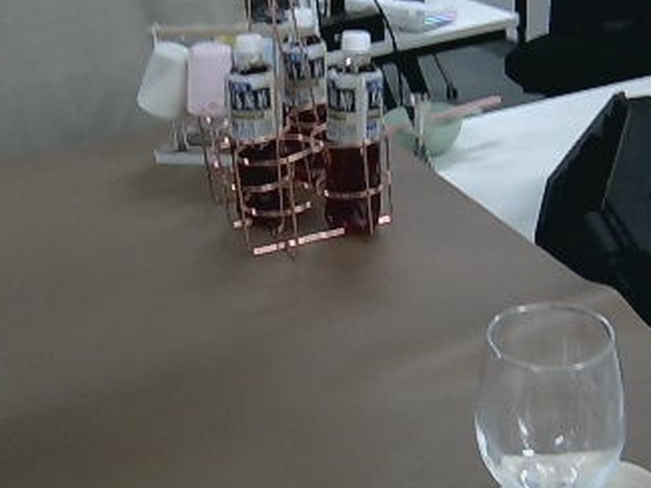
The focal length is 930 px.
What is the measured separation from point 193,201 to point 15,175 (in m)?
0.329

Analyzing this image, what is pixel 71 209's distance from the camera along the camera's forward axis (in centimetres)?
121.2

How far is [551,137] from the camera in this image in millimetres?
1549

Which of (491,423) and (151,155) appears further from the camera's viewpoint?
(151,155)

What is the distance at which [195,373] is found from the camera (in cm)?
82.6

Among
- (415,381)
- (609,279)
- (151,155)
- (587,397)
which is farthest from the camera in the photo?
(151,155)

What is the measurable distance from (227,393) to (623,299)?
1.384 feet

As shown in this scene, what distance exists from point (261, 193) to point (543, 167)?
21.56 inches

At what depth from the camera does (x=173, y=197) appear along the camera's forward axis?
1.209m

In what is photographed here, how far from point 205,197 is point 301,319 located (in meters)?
0.359

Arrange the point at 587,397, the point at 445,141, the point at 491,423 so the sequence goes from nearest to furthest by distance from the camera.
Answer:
the point at 587,397
the point at 491,423
the point at 445,141

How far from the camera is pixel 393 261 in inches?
38.61

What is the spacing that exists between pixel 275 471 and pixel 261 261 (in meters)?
0.363

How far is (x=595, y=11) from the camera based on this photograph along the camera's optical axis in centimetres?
319.9

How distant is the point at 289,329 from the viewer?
2.878ft

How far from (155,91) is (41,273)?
35.5cm

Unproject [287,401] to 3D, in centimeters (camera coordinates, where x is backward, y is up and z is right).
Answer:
(-77.1, -13.2, -3.2)

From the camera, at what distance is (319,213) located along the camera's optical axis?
3.628 feet

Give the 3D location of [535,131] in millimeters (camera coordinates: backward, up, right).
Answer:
(-1577, 190, 355)

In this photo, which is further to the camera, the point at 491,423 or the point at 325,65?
the point at 325,65

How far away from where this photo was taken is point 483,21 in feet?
7.455

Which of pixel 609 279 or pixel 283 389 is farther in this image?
pixel 609 279

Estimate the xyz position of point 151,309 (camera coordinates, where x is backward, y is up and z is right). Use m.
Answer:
(-0.944, -0.067, -0.178)
